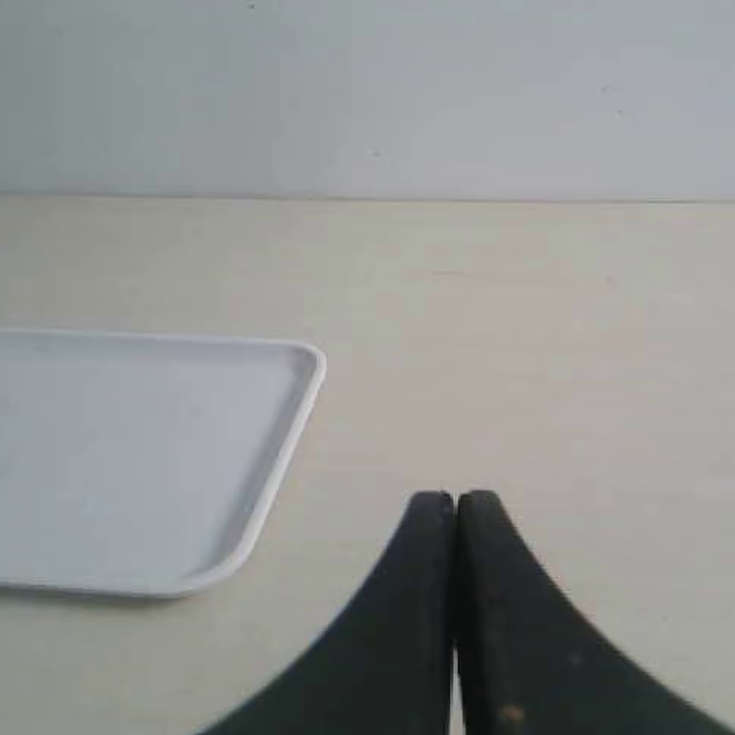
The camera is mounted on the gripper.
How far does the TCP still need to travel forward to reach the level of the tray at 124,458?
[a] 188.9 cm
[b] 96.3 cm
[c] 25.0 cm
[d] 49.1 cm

c

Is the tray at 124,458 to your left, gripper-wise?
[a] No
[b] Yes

b

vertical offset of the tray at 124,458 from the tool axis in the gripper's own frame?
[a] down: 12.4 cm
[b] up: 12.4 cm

a

